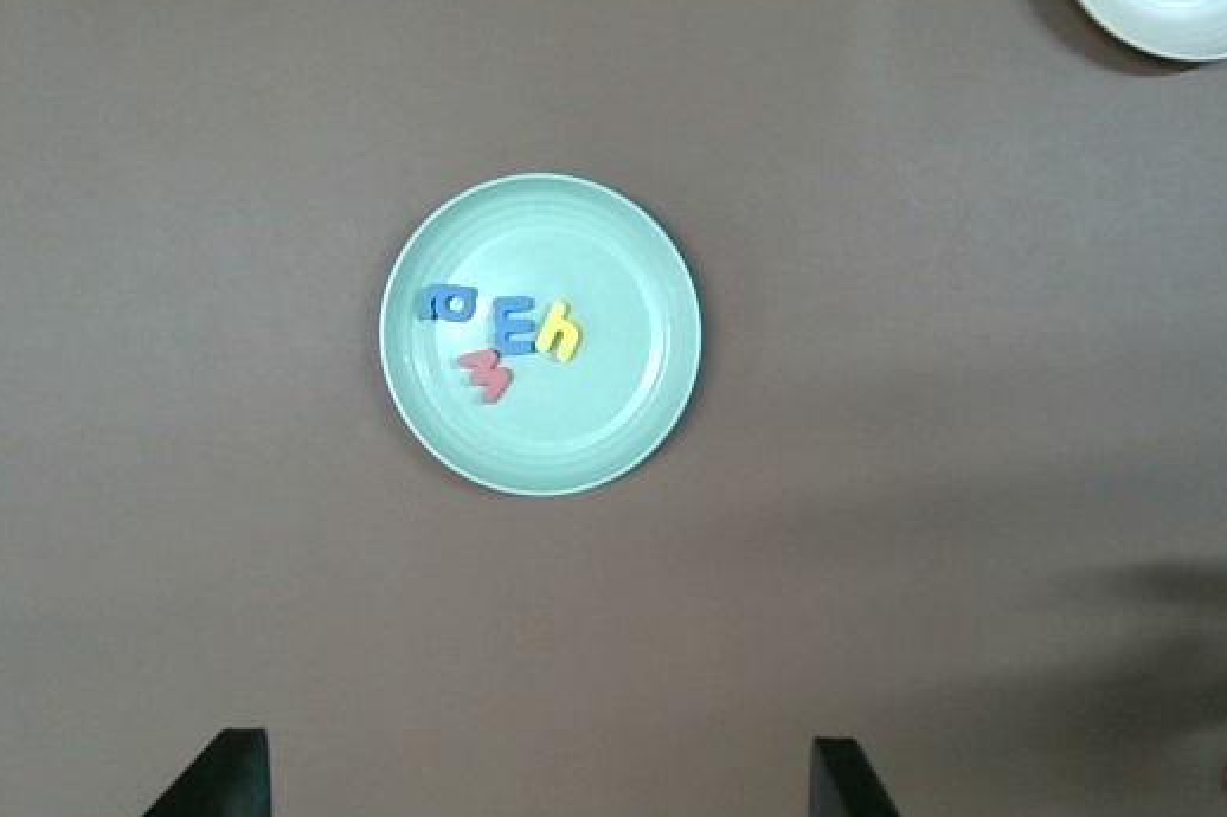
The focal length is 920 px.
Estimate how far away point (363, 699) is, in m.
0.623
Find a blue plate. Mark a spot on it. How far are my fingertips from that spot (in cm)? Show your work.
Where the fingertips would meet: pixel (542, 783), depth ≈ 16.4 cm
Blue plate: pixel (541, 271), depth ≈ 58.5 cm
Ahead = object depth - fingertip depth = 58.5 - 16.4 = 42.1 cm
Right of the fingertips ≈ -2.7 cm
Down from the fingertips ≈ -16.7 cm
Distance = √(ahead² + right² + down²) = √(42.1² + (-2.7)² + (-16.7)²) = 45.4 cm
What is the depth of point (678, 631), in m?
0.623
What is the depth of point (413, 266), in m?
0.572
